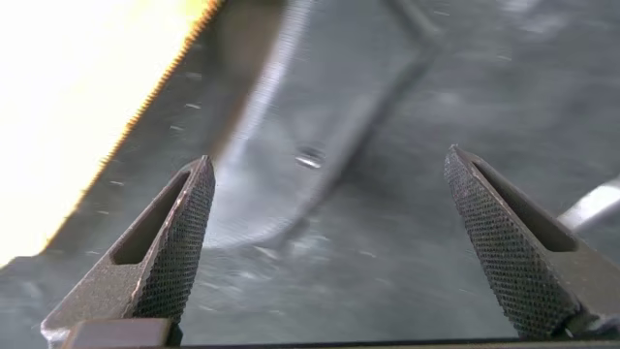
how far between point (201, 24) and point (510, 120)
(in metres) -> 0.170 metres
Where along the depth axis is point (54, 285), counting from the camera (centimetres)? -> 24.8 centimetres
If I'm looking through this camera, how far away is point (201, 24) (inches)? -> 6.6 inches
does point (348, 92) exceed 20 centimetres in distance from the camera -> no
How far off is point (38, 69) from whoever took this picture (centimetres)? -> 18.1 centimetres
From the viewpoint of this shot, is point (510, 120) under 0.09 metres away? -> no
